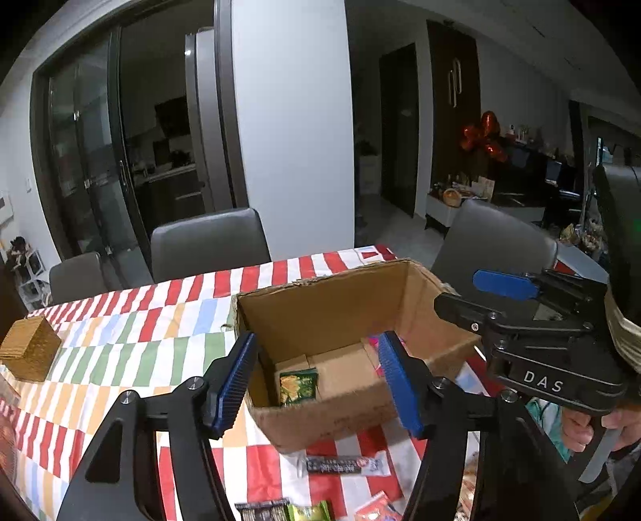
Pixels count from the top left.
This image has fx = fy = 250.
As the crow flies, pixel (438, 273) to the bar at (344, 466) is 71.9 cm.
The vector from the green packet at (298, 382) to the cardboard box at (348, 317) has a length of 11.4 cm.
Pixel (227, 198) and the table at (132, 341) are 110.3 cm apart.
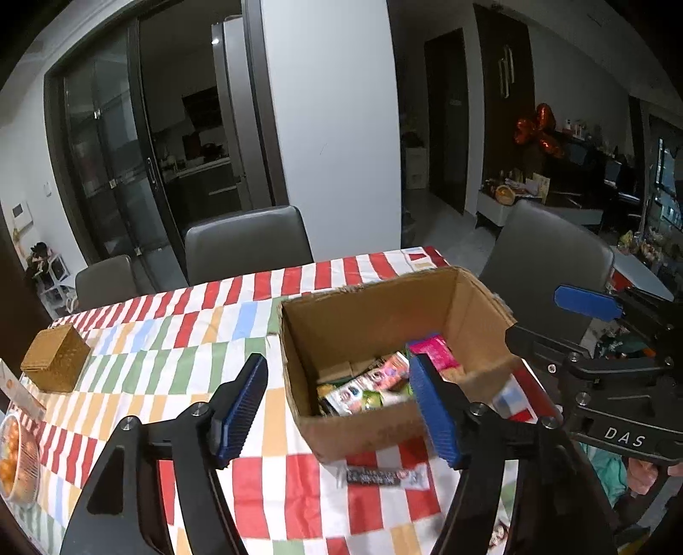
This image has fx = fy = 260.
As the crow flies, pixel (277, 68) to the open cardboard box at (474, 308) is 124.3 cm.
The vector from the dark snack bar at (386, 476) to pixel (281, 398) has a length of 18.8 cm.
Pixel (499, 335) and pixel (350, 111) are 118.4 cm apart.
